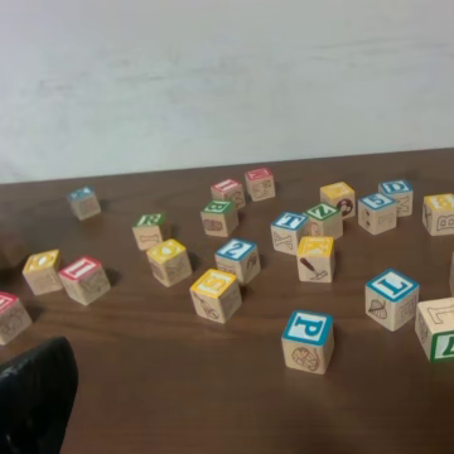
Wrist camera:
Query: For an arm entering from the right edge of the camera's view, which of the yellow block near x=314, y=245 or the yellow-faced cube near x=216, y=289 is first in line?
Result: the yellow block
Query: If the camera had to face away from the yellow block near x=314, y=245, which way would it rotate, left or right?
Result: left
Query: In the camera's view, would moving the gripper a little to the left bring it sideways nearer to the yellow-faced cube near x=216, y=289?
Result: yes
